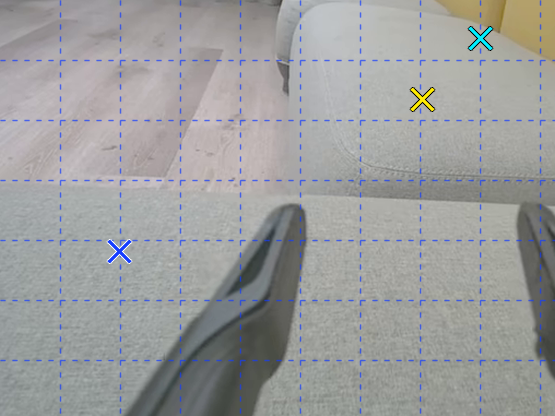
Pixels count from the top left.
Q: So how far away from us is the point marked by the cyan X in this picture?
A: I'd say 112.6 cm.
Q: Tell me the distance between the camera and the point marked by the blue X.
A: Somewhere near 33.4 cm.
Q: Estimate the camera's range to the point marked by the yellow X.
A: It's about 67.8 cm away.
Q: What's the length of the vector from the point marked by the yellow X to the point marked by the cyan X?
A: They're about 57.3 cm apart.
